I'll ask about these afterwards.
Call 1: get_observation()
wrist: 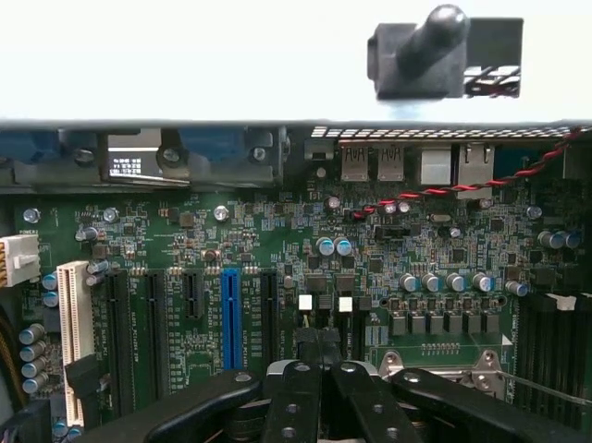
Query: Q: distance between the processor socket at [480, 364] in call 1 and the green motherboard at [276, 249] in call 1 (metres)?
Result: 0.134 metres.
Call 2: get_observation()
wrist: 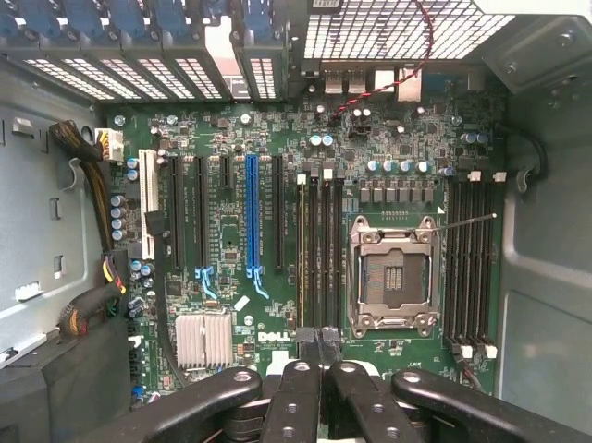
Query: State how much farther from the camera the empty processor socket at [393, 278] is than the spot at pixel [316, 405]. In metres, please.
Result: 0.219 metres.
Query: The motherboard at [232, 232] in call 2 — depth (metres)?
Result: 0.300 metres.
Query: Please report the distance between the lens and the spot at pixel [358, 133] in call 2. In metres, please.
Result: 0.282 metres.
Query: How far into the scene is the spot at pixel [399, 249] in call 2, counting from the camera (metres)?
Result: 0.300 metres.
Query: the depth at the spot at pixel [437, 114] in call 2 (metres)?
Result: 0.295 metres.
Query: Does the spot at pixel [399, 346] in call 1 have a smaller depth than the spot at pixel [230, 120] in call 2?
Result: Yes.
